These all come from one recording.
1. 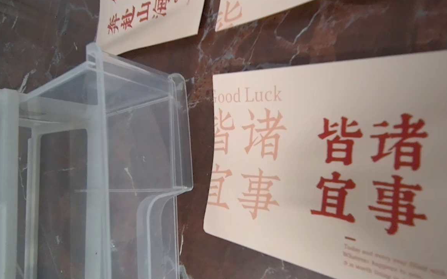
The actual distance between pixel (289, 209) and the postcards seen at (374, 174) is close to 4.5 centimeters.
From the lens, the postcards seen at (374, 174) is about 11.1 centimeters away.
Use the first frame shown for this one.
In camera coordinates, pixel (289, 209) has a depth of 13.5 centimeters.
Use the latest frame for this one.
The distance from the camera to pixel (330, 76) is 12.5 centimeters.
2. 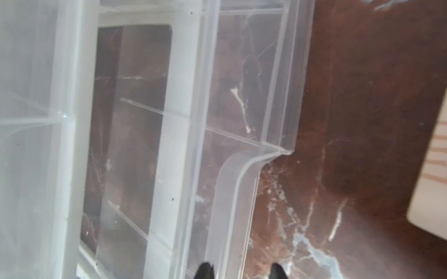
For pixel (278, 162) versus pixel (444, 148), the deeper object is pixel (278, 162).
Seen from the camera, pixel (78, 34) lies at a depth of 12.1 centimeters.
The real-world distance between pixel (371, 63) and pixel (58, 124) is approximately 13.8 centimeters.
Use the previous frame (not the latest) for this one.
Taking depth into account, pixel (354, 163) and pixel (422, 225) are 3.5 centimeters apart.
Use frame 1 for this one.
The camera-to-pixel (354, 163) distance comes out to 11.7 centimeters.
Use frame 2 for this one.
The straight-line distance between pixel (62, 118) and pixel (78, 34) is 3.5 centimeters.
